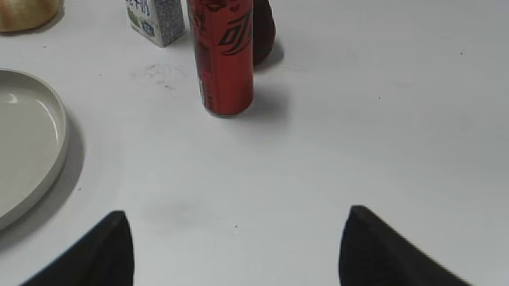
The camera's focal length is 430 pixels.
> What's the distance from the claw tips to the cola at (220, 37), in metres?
0.272 m.
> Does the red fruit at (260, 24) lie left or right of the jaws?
Right.
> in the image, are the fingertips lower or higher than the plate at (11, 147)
Lower.
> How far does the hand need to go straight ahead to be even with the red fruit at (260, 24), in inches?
14.4 in.
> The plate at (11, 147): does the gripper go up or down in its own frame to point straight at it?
Down.
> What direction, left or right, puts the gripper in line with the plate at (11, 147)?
Left.
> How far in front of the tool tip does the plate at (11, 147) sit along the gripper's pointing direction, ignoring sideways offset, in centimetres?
29.1 cm.
